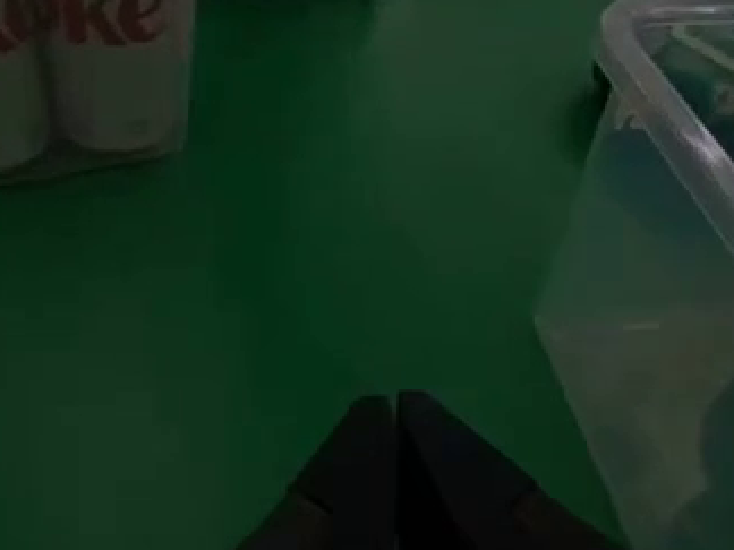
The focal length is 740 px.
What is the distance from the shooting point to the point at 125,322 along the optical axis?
32.4 cm

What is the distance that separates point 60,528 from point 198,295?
0.398 ft

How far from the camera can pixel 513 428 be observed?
31.7cm

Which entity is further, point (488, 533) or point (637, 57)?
point (637, 57)

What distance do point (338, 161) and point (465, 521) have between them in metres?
0.363

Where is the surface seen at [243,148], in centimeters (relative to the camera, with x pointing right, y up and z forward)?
(-7.0, 7.1, 41.6)

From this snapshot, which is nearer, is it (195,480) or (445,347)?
(195,480)

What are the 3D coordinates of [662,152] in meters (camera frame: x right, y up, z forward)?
(0.083, 0.034, 0.218)

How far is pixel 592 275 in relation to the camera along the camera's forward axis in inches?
11.81

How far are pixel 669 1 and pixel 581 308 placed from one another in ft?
0.390

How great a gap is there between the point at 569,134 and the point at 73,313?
1.011 feet

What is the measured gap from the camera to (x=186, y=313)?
333mm

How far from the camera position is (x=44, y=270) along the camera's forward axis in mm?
338

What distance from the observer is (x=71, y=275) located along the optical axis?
338 millimetres

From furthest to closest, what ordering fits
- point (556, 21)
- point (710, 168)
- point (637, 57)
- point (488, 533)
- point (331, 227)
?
1. point (556, 21)
2. point (331, 227)
3. point (637, 57)
4. point (710, 168)
5. point (488, 533)

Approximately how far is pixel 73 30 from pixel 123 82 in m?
0.035

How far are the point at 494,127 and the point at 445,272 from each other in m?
0.129

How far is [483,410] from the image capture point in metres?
0.321

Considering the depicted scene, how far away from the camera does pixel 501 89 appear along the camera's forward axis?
1.604 feet

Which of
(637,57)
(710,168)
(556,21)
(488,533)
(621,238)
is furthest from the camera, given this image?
(556,21)

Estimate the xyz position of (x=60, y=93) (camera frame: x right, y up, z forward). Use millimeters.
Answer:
(-148, 87, 347)

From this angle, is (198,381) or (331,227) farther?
(331,227)

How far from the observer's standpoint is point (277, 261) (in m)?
0.362
